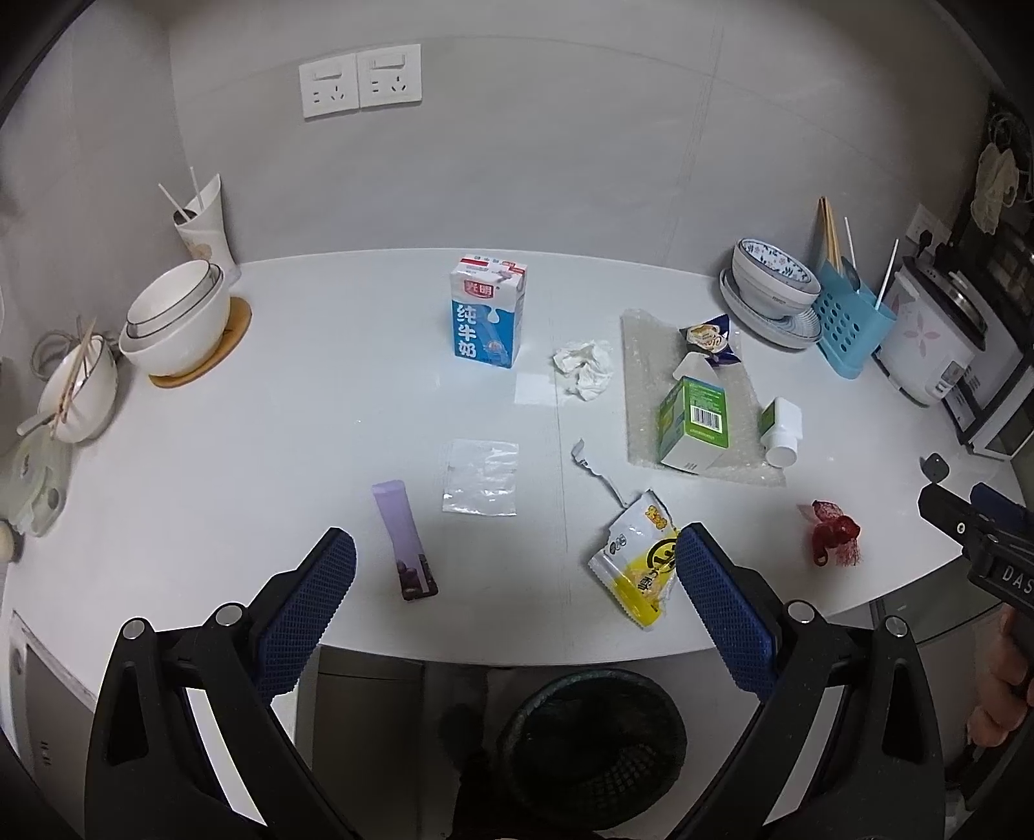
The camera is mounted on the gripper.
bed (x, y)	not in frame
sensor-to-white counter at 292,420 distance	36.0 cm
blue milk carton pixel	485,320
